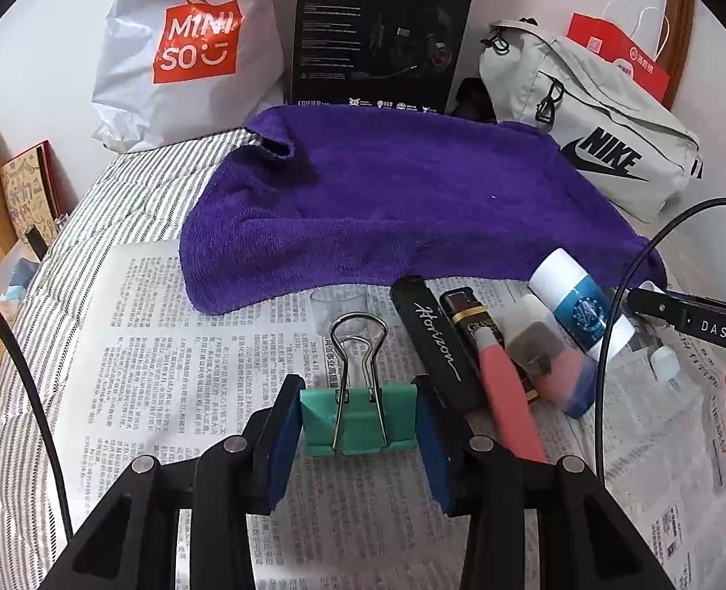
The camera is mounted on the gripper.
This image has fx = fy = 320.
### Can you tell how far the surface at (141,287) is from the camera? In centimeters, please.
15.7 centimeters

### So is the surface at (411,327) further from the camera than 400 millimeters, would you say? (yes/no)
No

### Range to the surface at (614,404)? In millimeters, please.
143 millimeters

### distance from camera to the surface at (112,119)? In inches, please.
9.4 inches

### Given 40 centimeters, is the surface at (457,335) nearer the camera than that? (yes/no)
Yes

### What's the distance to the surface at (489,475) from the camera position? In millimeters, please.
60 millimeters

